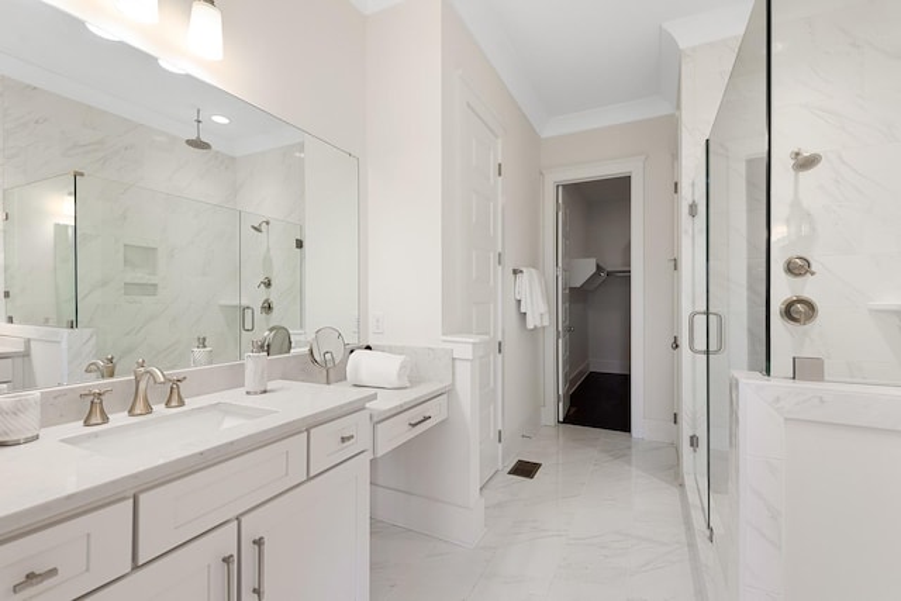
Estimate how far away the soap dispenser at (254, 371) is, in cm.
144.6
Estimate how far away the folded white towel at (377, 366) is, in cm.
189.9
